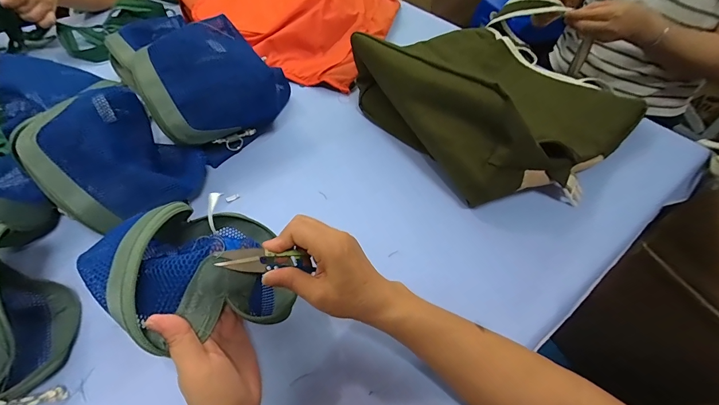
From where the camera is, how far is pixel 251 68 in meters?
0.51

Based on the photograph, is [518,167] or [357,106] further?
[357,106]

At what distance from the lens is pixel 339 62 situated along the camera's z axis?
0.67 metres

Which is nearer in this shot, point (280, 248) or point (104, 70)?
point (280, 248)

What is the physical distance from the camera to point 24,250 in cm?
44.2

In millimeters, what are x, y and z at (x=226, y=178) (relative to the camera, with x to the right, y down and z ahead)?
(-208, -38, 523)

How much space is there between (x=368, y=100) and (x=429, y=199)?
21.9cm

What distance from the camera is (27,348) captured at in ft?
1.17

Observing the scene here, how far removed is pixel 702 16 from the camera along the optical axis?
61.9 cm

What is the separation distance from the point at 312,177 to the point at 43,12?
691 mm

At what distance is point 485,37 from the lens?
71.1 cm

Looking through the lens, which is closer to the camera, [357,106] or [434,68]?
[434,68]

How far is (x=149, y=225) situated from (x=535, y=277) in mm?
455

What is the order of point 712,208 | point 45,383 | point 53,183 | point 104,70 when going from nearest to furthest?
point 45,383 < point 53,183 < point 712,208 < point 104,70

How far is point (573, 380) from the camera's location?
0.30 meters

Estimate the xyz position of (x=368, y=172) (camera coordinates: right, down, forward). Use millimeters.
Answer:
(14, -46, 524)

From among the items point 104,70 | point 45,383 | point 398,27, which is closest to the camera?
point 45,383

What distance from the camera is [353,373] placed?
0.34m

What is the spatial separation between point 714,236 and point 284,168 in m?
0.72

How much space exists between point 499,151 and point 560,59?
64.8 centimetres

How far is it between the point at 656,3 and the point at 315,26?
28.42 inches

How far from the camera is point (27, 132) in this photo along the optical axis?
386mm

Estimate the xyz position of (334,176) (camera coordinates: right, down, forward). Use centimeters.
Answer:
(-3.8, -3.9, 51.3)
